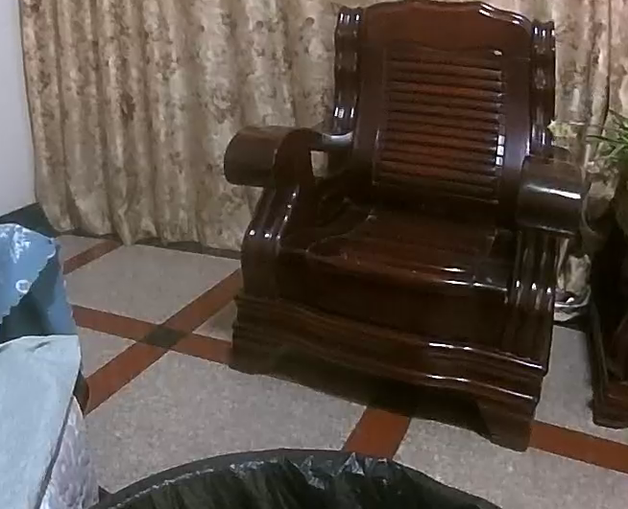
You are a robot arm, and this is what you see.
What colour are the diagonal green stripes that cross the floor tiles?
The stripes are reddish-brown, not green.

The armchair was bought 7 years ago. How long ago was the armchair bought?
7 years ago

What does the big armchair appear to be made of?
It appears to be made of dark, polished wood.

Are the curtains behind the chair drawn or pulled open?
The curtains behind the chair are drawn closed.

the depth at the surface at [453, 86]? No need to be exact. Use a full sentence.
The surface at [453, 86] appears at a camera distance of 1.7 m.

